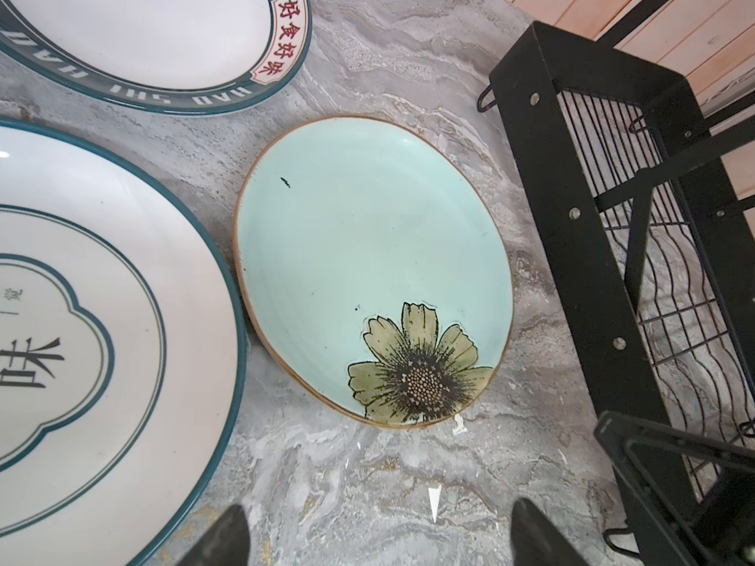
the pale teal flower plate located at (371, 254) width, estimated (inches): 8
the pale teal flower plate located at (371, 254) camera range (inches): 10
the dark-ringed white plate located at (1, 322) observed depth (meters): 0.16
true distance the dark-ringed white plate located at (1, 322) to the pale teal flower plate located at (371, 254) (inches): 8
